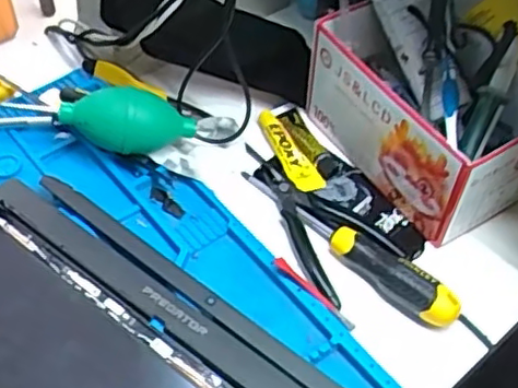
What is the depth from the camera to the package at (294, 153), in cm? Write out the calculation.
Edge pixels: (262, 110), (314, 192)
Actual span parallel to the image plane: about 8.0 cm
Span in the image = sqrt((314 - 262)^2 + (192 - 110)^2) = 97 px
Focal length: about 700 px
Depth = focal length * actual span / span in the image = 700 * 8.0 / 97 = 57.7 cm
